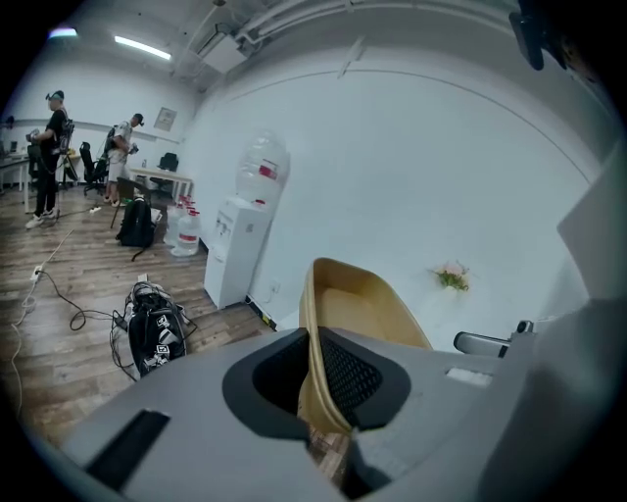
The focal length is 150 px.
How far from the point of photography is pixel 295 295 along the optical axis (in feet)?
3.33

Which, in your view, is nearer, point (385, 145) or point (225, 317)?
point (385, 145)

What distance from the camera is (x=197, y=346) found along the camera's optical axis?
0.71m

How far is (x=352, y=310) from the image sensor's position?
0.17 metres

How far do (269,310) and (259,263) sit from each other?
0.40 meters

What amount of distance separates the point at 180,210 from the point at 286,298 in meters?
1.62

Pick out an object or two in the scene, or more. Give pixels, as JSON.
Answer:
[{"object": "water cooler", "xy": [239, 250]}]

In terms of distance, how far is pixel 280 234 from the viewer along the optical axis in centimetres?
105.9

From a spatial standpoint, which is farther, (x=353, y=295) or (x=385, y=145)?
(x=385, y=145)

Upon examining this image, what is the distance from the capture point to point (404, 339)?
13.6 cm

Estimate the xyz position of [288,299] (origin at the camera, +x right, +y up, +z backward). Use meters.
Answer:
(-0.176, -0.350, -1.048)

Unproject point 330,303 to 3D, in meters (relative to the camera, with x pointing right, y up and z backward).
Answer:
(0.021, -0.061, -0.167)

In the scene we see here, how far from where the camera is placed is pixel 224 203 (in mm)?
916

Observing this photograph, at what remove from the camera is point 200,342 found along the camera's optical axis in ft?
2.43

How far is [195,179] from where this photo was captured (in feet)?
6.29

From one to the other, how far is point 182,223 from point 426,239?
7.061 ft

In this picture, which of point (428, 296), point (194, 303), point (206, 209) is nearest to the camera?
point (428, 296)

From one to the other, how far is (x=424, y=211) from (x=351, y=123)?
2.362 feet
